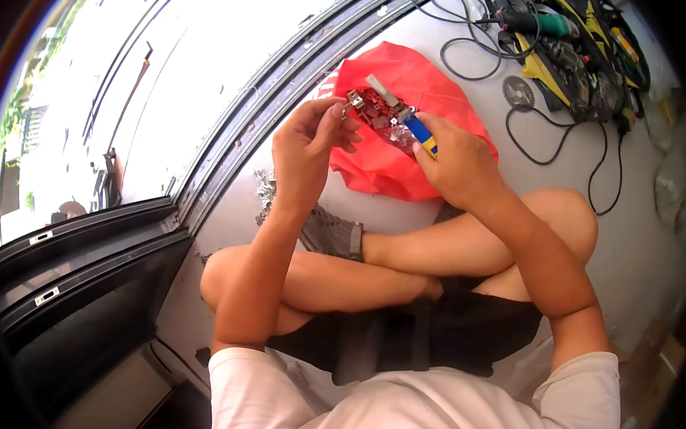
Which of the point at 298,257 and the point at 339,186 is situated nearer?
the point at 298,257

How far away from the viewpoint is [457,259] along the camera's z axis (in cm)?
35.7

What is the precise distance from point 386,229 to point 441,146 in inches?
12.72

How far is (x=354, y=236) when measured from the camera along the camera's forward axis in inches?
18.14

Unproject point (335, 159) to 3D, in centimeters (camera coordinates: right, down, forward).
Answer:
(-1.6, -11.0, 46.7)

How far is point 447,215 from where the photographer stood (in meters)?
0.444

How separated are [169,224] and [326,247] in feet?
1.752

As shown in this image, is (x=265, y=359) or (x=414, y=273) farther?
(x=414, y=273)

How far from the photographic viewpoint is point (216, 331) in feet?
0.893

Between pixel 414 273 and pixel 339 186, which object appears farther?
pixel 339 186

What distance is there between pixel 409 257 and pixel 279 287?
23.8 centimetres

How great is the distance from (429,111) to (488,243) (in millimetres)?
251

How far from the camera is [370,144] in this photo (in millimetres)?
430

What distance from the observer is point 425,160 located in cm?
26.9

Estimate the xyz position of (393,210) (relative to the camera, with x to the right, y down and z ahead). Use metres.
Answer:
(0.115, -0.009, 0.534)

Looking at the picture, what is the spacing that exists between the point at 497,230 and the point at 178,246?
80.0cm

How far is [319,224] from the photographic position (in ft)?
1.518

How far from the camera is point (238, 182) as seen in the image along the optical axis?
59.0 centimetres

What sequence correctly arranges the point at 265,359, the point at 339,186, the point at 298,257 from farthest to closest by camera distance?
the point at 339,186 > the point at 298,257 > the point at 265,359

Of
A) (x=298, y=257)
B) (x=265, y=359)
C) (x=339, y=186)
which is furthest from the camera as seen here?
(x=339, y=186)

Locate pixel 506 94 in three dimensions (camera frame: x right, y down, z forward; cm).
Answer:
(39.6, -30.2, 42.2)

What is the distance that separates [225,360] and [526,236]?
0.401 metres

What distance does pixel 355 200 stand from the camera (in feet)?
1.777
